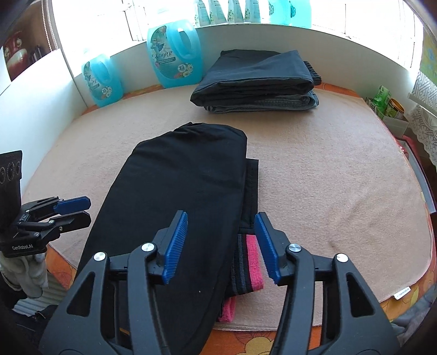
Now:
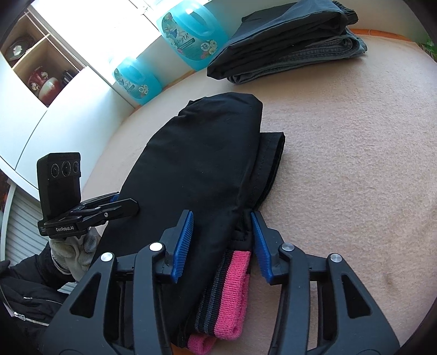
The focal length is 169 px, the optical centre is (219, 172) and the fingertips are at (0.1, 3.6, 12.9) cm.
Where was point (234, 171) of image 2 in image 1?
[235, 182]
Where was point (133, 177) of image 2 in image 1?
[124, 178]
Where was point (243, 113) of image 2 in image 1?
[238, 142]
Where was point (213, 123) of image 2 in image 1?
[215, 144]
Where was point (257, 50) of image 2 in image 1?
[238, 92]
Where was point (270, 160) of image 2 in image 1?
[254, 177]
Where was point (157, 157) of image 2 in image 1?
[154, 163]
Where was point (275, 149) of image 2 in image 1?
[256, 170]
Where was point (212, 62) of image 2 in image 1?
[198, 90]
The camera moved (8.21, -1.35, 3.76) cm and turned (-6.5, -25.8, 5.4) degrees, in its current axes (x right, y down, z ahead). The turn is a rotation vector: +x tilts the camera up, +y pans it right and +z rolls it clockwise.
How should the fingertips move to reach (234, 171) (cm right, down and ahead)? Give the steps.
Same point in image 1: (235, 182)
Lens distortion: small
With the camera's turn undone = (235, 182) rotated by (6.5, 25.8, -5.4) degrees = (321, 157)
Parallax in x = 321 - 234 = 87 px
Pixels from centre = 321 - 219 = 102 px
Depth = (focal length * move right - pixels from centre * move ahead) / parallax = (169 * 8.21 - 102 * 3.76) / 87 = (1387.49 - 383.52) / 87 = 1003.97 / 87 = 11.5 cm
Right of the camera = (x - centre x) * depth / focal length = (234 - 219) * 11.5 / 169 = 1.0 cm
Down from the camera = (y - centre y) * depth / focal length = (171 - 172) * 11.5 / 169 = -0.1 cm
Offset = (right, down, depth) - fingertips = (1.0, -0.1, 11.5) - (0.1, 3.6, 12.9) = (0.9, -3.7, -1.4) cm
If I closed now, would that point be between the fingertips? no
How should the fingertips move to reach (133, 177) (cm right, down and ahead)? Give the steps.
Same point in image 1: (124, 178)
Lens distortion: significant, but it mostly cancels in the depth
With the camera's turn undone = (124, 178) rotated by (6.5, 25.8, -5.4) degrees = (208, 163)
Parallax in x = 208 - 133 = 75 px
Pixels from centre = 208 - 219 = -11 px
Depth = (focal length * move right - pixels from centre * move ahead) / parallax = (169 * 8.21 - (-11) * 3.76) / 75 = (1387.49 - (-41.36)) / 75 = 1428.85 / 75 = 19.1 cm
Right of the camera: about -10.7 cm
Down from the camera: about 0.6 cm
Offset = (right, down, depth) - fingertips = (-10.7, 0.6, 19.1) - (0.1, 3.6, 12.9) = (-10.8, -3.0, 6.2) cm
If I closed now, would that point be between the fingertips? no
